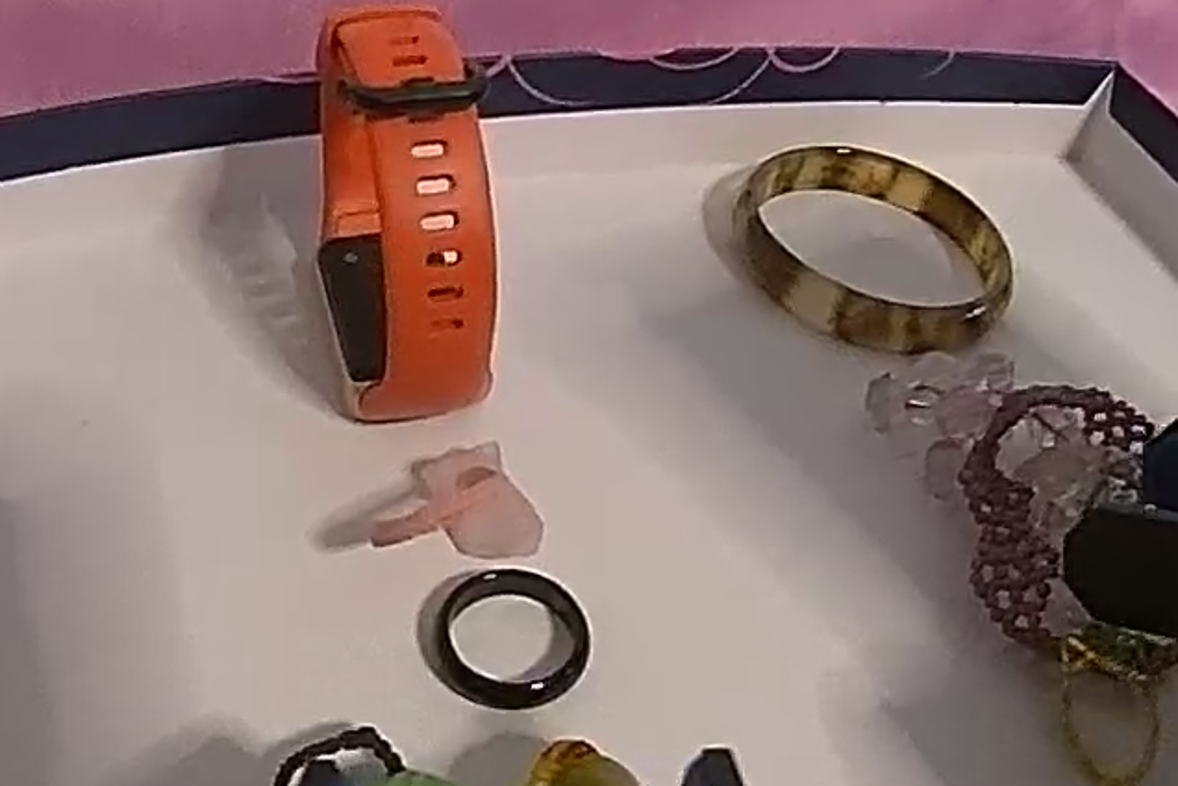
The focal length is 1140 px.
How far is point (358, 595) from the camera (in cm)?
16.7
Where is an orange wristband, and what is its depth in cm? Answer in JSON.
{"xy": [408, 208], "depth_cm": 15.1}
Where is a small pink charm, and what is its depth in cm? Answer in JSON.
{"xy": [480, 510], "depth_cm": 17.5}
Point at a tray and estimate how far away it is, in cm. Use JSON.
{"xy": [67, 577], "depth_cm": 16.4}
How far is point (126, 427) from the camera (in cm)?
18.5
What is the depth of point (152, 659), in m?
0.156
